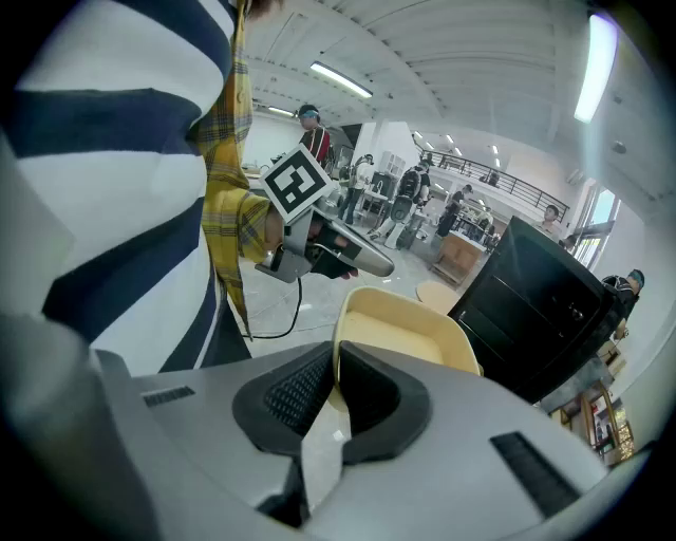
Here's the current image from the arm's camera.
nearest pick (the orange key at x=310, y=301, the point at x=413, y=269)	no orange key visible
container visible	yes
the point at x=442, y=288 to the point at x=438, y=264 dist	1.74 metres
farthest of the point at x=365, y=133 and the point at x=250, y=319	the point at x=365, y=133
